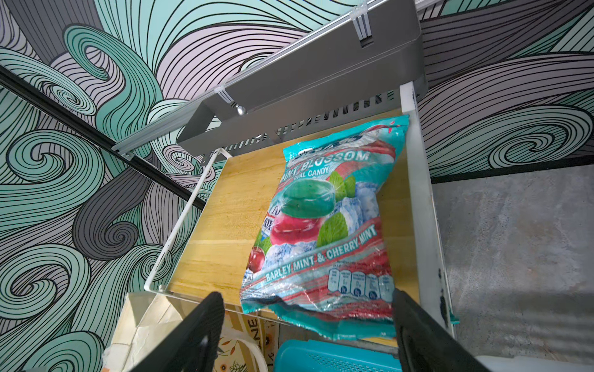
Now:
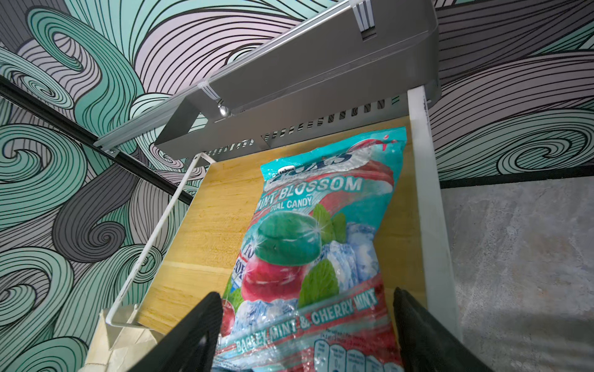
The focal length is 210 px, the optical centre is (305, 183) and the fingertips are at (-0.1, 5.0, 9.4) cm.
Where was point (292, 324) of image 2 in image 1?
[311, 259]
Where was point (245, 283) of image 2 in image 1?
[273, 233]
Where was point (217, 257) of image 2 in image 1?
[239, 231]
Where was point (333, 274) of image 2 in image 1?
[343, 222]
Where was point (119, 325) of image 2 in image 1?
[155, 292]
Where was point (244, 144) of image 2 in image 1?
[258, 140]
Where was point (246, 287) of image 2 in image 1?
[274, 235]
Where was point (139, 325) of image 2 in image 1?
[171, 292]
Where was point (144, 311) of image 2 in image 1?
[175, 281]
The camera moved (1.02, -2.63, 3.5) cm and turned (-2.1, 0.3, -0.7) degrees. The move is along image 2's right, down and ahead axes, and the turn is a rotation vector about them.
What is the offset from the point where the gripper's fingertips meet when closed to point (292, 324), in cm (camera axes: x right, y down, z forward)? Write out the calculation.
In image 1: (311, 259)
Lens distortion: small
Corrected for the turn = (311, 259) rotated by (2.1, -0.3, 0.7) degrees = (309, 250)
Shift in y = 250 − 324 = -74 px
Pixels from centre = 250 − 183 = 67 px
Depth = (focal length × move down − pixels from centre × move ahead) / shift = (210 × (-2.63) − 67 × 3.5) / (-74) = (-552.3 − 234.5) / (-74) = -786.8 / (-74) = 10.6 cm
Right of the camera ≈ -0.7 cm
Down from the camera ≈ 6.7 cm
Offset = (right, down, depth) − fingertips = (-0.7, 6.7, 10.6) − (-0.1, 5.0, 9.4) = (-0.6, 1.7, 1.2) cm
Is that point where the fingertips would close? no
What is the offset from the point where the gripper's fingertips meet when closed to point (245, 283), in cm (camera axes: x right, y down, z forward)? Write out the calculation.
In image 1: (273, 233)
Lens distortion: small
Corrected for the turn = (273, 233) rotated by (2.1, -0.3, 0.7) degrees = (272, 225)
Shift in y = 225 − 283 = -58 px
Pixels from centre = 225 − 183 = 42 px
Depth = (focal length × move down − pixels from centre × move ahead) / shift = (210 × (-2.63) − 42 × 3.5) / (-58) = (-552.3 − 147) / (-58) = -699.3 / (-58) = 12.1 cm
Right of the camera ≈ -3.5 cm
Down from the camera ≈ 5.5 cm
Offset = (right, down, depth) − fingertips = (-3.5, 5.5, 12.1) − (-0.1, 5.0, 9.4) = (-3.4, 0.5, 2.7) cm
Is that point where the fingertips would close? no
